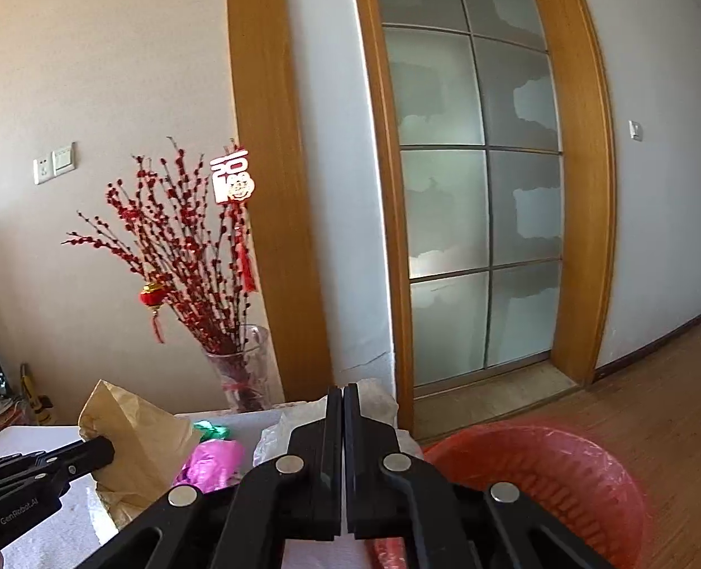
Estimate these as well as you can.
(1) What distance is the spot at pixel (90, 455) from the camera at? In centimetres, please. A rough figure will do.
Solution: 14cm
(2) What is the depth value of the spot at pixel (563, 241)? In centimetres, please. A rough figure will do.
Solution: 140cm
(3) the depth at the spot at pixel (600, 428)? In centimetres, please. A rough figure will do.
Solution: 107cm
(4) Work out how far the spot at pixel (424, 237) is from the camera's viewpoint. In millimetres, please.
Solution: 1299mm
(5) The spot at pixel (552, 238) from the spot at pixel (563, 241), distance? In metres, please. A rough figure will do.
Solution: 0.06m
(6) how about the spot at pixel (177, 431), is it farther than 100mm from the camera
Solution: yes
